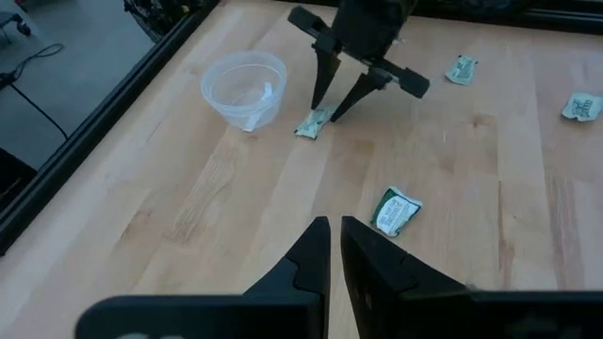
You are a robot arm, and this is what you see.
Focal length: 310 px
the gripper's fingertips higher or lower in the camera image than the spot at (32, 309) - higher
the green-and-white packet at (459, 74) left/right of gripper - right
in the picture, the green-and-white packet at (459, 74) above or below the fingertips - above
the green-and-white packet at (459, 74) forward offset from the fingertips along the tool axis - 13.9 inches
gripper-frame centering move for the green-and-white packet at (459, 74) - right by 8.1 inches; up by 1.6 inches
